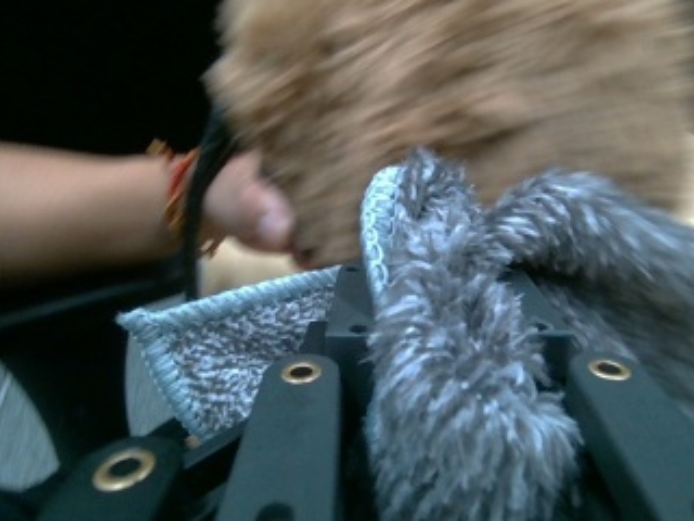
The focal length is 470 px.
- the bear at x=471, y=98 depth: 11 cm
- nearer of point x=601, y=359 and point x=528, y=257: Point x=601, y=359
- camera depth of point x=239, y=350: 12 cm
- 3D dist the bear at x=471, y=98 to point x=528, y=257: 4 cm
- real distance point x=1, y=344 to point x=651, y=348: 38 cm
- depth at point x=651, y=348: 10 cm
